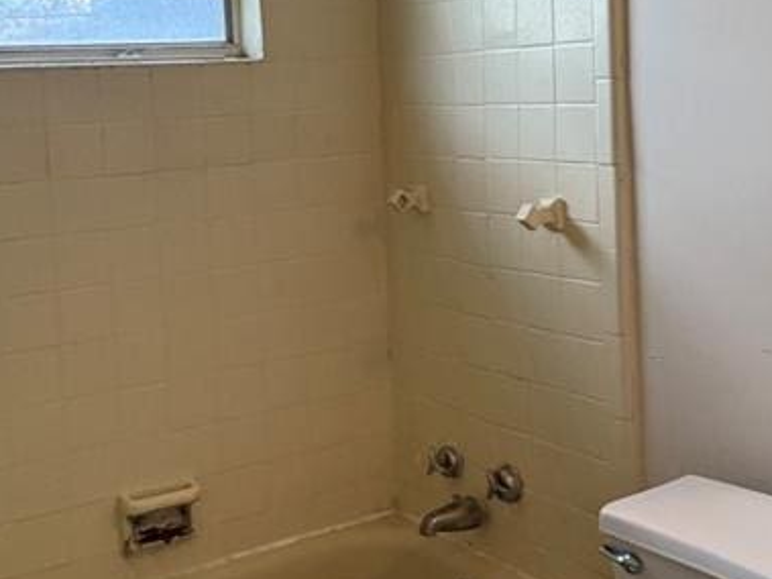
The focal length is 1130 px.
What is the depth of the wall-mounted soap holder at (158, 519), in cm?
239.8
